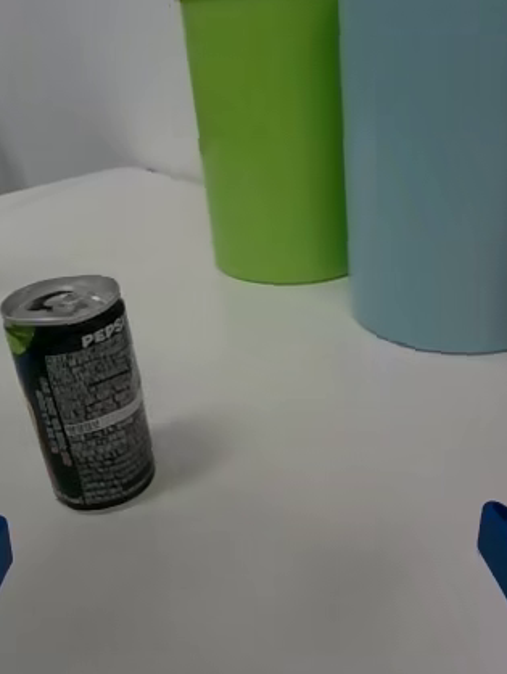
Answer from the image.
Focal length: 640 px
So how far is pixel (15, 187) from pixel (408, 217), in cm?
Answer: 137.2
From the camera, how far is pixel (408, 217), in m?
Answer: 0.383
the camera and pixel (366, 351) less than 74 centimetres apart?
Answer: Yes.
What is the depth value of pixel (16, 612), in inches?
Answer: 10.0
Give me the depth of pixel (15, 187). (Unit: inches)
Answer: 60.6
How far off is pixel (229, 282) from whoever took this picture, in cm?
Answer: 55.1
